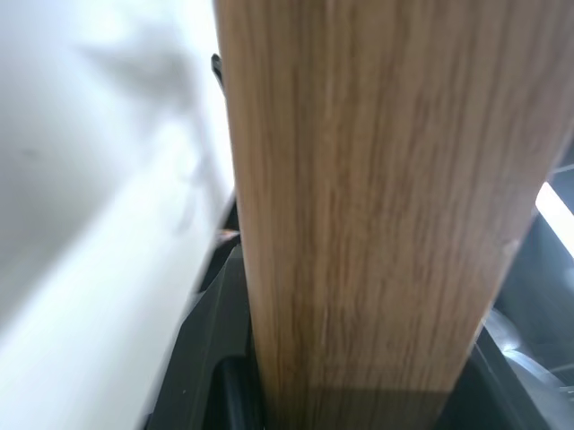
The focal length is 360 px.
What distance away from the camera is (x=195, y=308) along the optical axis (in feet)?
0.21

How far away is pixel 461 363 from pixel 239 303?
0.04 m

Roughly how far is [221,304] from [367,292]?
2.8cm

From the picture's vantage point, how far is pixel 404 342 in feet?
0.18

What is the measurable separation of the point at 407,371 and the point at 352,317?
0.01 m

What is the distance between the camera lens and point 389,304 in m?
0.05

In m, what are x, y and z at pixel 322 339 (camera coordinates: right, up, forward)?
(0.005, -0.019, 0.054)

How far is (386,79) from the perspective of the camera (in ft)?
0.13

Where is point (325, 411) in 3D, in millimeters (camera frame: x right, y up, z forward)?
(6, -33, 60)

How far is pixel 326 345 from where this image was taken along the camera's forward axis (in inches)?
2.13

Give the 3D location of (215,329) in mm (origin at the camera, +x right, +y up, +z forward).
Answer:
(-12, -19, 60)

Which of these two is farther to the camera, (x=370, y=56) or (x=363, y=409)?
(x=363, y=409)

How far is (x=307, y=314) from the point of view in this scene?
0.05 meters

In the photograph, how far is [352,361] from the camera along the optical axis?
0.181ft

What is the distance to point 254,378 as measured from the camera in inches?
2.27

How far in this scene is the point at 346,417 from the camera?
0.06 meters
